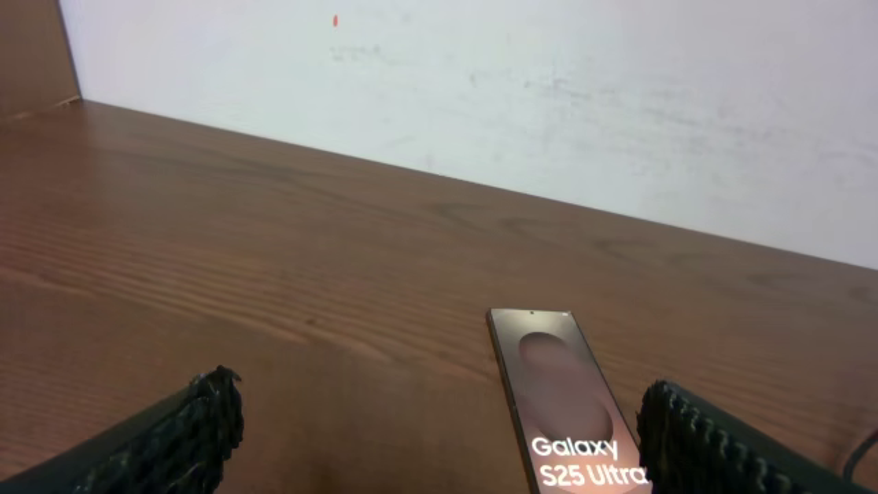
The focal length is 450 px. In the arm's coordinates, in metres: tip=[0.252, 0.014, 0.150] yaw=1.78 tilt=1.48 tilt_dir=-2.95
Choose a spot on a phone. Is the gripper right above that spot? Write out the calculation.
Phone: at (580, 454)
Spot straight below the gripper: below the image
Offset right in the image ≈ 0.116 m
Offset up in the image ≈ 0.102 m
Image right, in the arm's axes = (cos(yaw), sin(yaw)) = (cos(1.78), sin(1.78)) = (-0.208, 0.978)
Image up, in the arm's axes = (-sin(yaw), cos(yaw)) = (-0.978, -0.208)
Move = offset right × image right + offset up × image up = 0.116 × (-0.208, 0.978) + 0.102 × (-0.978, -0.208) = (-0.124, 0.092) m
Goal = tip + move = (0.252, 0.014) + (-0.124, 0.092) = (0.128, 0.106) m
Length of the move = √((-0.124)² + 0.092²) = 0.154 m
Lined up (within 0.02 m)? 0.154 ≥ 0.02, so no
